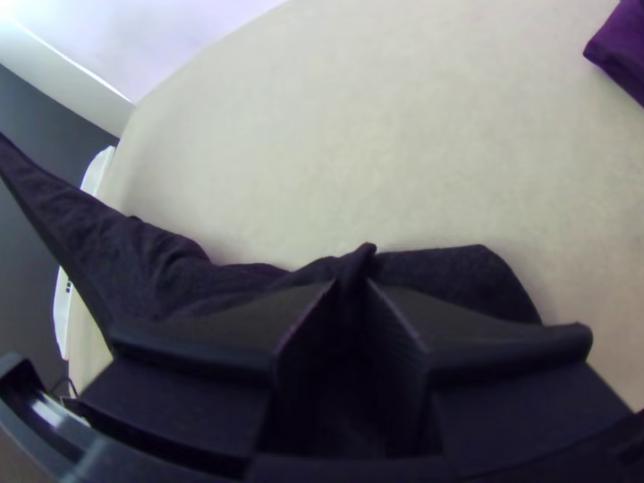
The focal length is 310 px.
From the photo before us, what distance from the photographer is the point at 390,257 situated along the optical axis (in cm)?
12.4

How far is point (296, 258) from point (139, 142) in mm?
458

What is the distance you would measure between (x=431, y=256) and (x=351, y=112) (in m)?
0.108

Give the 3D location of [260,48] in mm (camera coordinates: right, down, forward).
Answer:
(-73, -208, 285)

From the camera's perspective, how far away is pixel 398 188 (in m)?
0.145

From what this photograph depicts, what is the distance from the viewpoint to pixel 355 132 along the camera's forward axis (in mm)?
171

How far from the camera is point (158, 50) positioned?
59.5 cm

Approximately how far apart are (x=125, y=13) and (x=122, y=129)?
2.933 feet

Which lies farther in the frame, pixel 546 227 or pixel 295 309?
pixel 546 227

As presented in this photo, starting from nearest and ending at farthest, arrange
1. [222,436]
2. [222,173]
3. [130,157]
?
[222,436] < [222,173] < [130,157]

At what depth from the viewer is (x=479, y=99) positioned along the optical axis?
129 millimetres

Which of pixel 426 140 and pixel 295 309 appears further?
pixel 426 140

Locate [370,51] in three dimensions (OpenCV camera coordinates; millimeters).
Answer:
(32, -133, 185)

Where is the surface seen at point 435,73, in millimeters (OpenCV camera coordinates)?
(64, -96, 149)

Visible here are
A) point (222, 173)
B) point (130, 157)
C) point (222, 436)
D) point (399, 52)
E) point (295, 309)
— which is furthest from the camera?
point (130, 157)

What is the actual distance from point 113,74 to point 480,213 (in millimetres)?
1108

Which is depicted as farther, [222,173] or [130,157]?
[130,157]

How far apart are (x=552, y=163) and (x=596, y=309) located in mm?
66

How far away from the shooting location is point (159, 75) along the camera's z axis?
71.1 cm

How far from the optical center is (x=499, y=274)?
100 millimetres

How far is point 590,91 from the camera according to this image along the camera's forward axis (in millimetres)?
92

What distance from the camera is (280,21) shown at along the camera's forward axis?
0.287m

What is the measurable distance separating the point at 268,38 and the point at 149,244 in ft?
0.815
